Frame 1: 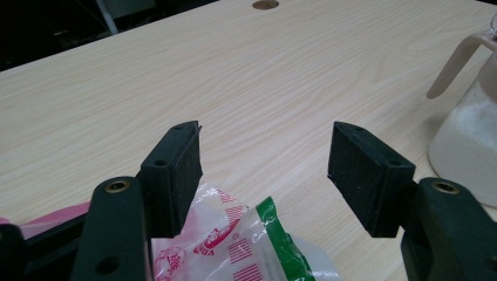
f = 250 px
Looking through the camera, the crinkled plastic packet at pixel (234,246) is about 12.5 cm away.
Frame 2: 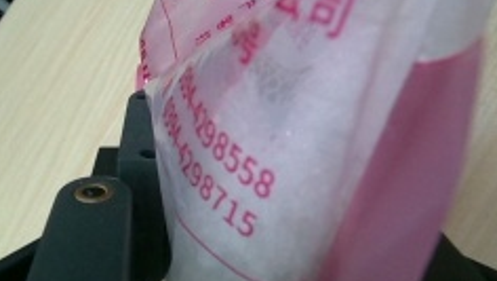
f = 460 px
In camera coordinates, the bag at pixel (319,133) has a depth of 5.8 cm.
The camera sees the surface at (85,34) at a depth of 34.0 cm.
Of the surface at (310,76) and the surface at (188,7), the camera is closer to the surface at (310,76).
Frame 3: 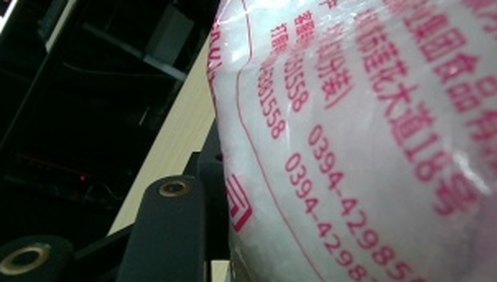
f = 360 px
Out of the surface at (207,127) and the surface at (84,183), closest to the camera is the surface at (207,127).
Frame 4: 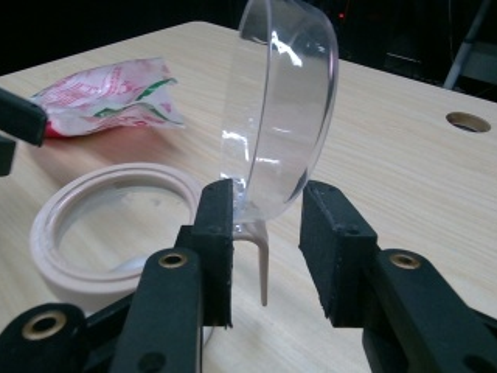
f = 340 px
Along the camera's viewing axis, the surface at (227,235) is 7.4 cm out.
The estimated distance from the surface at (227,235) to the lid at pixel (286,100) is 4.4 cm.
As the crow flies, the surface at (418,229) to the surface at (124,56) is 49.0 cm.
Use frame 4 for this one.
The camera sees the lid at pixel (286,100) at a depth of 9.5 cm.
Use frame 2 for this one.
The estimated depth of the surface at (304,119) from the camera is 5.8 cm.
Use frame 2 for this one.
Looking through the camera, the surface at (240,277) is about 6.7 cm away.
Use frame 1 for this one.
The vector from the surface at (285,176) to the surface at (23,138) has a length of 28.0 cm.
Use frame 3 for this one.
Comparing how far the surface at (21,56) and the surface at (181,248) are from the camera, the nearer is the surface at (181,248).
